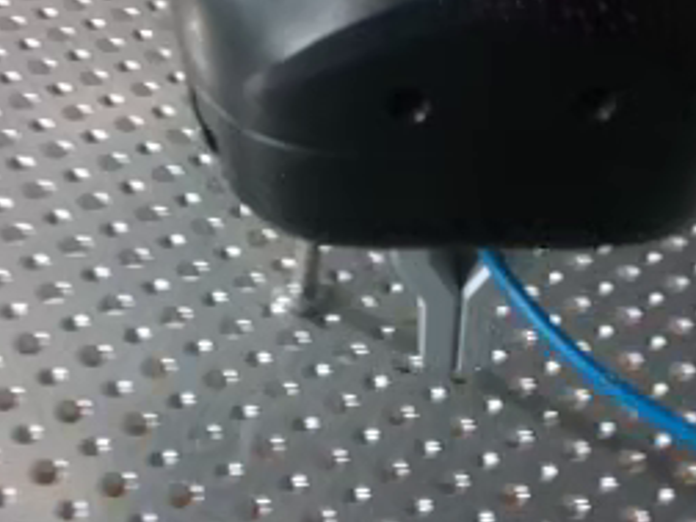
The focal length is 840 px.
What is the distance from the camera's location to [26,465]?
0.249 m

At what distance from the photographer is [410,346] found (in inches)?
11.42

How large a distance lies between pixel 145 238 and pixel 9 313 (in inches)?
2.00

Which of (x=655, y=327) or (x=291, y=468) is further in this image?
(x=655, y=327)

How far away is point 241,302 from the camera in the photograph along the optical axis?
0.291 m

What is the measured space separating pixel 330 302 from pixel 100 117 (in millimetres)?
118

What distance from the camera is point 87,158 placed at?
1.047ft

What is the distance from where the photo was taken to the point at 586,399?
28.6 centimetres

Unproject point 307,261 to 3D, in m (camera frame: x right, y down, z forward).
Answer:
(-0.013, 0.000, 0.276)

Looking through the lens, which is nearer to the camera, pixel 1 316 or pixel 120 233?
pixel 1 316

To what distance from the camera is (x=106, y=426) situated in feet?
0.850

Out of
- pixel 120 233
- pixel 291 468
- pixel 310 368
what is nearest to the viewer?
pixel 291 468

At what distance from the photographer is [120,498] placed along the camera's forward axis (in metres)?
0.247

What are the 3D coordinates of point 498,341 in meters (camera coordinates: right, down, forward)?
(0.054, 0.029, 0.296)

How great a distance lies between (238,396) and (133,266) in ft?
0.201

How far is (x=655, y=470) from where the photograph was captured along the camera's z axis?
0.274m

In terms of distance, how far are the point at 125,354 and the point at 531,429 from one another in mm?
136

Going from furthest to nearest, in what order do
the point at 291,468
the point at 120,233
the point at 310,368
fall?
1. the point at 120,233
2. the point at 310,368
3. the point at 291,468

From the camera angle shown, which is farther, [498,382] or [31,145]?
[31,145]

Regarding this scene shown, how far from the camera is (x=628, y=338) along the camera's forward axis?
0.304m

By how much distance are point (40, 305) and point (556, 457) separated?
177 mm

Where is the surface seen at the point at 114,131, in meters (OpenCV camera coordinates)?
(-0.088, -0.049, 0.329)

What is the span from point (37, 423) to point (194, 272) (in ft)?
0.242
